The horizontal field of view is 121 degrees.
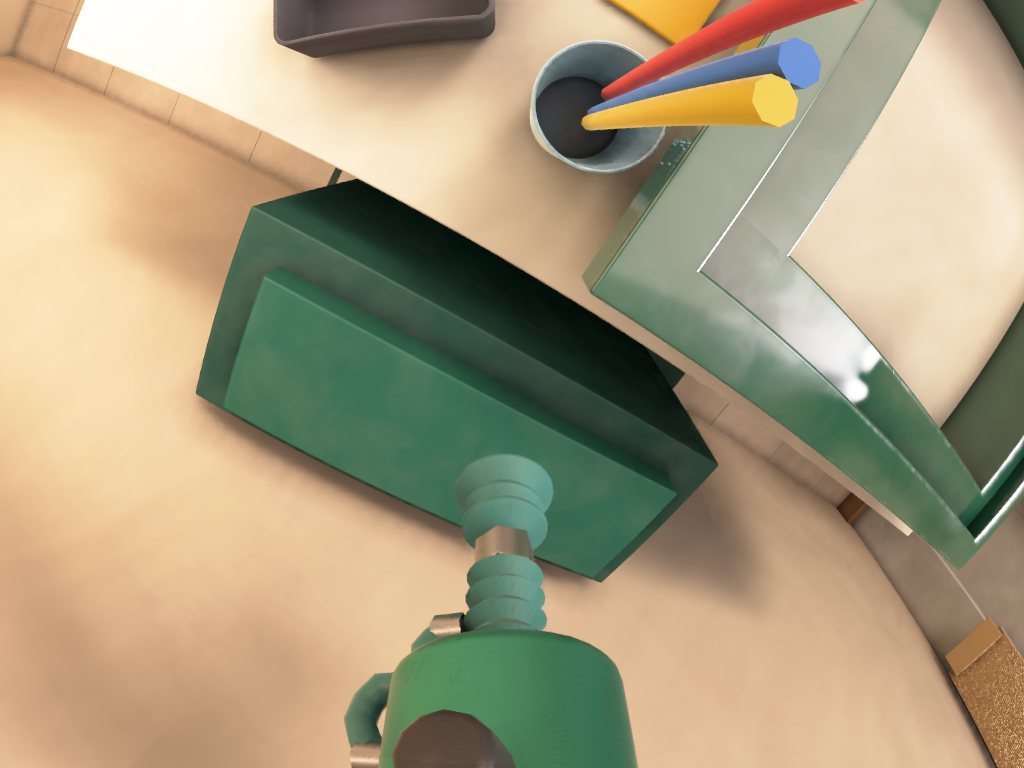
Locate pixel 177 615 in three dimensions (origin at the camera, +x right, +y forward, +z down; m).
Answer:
(-0.214, 0.234, 0.148)

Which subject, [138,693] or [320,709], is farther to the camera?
[320,709]

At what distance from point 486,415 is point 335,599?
18.0 cm

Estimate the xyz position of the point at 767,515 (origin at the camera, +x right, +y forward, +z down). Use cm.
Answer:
(61.5, 102.9, 31.6)

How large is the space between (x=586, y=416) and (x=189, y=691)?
1.130 feet

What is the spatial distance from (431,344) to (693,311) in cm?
19.4

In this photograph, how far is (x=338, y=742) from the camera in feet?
0.757

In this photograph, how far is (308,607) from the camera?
0.992 feet

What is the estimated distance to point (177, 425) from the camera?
13.85 inches

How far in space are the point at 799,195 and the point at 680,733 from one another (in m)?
0.467

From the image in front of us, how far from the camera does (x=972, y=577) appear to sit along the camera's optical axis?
3.151 ft

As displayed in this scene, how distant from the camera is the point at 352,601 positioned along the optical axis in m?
0.329

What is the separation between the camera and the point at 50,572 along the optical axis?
190mm

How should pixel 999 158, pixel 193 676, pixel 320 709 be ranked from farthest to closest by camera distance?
pixel 999 158
pixel 320 709
pixel 193 676

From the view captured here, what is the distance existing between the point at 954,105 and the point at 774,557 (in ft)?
2.811

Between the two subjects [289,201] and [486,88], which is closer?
[486,88]

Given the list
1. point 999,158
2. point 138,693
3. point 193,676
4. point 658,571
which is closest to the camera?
point 138,693

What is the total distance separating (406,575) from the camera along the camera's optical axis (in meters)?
0.380

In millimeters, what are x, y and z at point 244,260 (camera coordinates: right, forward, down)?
(-199, 316, -92)

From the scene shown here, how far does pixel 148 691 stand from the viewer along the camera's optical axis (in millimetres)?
184

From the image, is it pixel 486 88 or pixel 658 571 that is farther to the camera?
pixel 658 571

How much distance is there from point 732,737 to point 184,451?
606 millimetres

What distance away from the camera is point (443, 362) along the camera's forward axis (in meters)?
0.340
